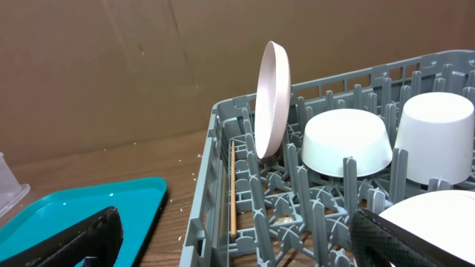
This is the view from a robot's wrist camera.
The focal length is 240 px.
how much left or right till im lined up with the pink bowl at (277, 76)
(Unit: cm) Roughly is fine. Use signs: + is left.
-5
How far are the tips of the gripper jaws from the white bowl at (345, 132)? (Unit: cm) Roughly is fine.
24
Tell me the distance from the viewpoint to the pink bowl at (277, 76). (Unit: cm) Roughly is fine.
30
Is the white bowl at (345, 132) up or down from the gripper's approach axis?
down
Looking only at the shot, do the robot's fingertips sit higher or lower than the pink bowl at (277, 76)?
lower
